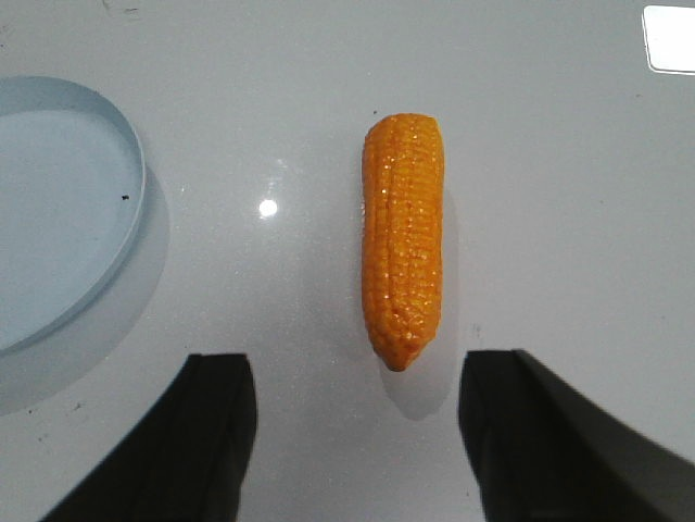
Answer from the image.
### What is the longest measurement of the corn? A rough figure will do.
13 centimetres

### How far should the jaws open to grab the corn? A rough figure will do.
4 centimetres

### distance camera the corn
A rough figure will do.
27 centimetres

